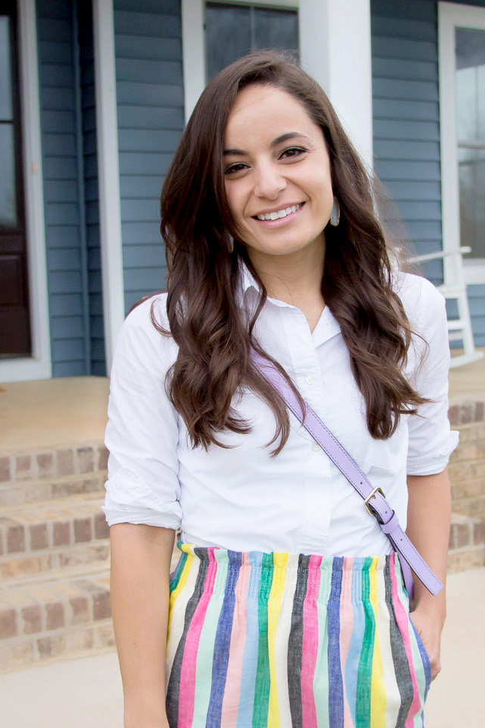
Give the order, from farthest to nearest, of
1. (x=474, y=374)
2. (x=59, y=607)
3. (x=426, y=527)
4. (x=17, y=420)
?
(x=474, y=374) → (x=17, y=420) → (x=59, y=607) → (x=426, y=527)

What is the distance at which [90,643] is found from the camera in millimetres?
2981

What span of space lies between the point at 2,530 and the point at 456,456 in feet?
6.78

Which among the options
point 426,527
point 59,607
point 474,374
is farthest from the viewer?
point 474,374

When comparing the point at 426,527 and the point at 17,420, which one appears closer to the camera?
the point at 426,527

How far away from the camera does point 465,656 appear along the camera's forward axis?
288 centimetres

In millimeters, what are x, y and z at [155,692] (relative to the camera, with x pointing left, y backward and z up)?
(93, -1085, -350)

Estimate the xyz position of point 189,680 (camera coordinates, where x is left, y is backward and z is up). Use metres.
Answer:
(0.06, -1.09, -0.34)

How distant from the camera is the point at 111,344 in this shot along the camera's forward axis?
5.46m

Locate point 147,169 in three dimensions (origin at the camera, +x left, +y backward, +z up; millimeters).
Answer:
(499, -5511, 1019)

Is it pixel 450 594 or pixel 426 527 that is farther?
pixel 450 594

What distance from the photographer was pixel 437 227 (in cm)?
670

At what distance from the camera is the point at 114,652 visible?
10.0 ft

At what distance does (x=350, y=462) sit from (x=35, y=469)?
255 cm

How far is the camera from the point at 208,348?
112cm

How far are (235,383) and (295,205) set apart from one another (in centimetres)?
22

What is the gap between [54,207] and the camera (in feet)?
18.4

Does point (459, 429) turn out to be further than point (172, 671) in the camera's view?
Yes

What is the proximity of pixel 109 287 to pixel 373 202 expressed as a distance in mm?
4202

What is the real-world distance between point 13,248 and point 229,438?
4.69 meters

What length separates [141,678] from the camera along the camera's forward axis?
109 cm

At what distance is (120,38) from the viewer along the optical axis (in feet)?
17.7

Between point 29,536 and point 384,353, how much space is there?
2258 mm
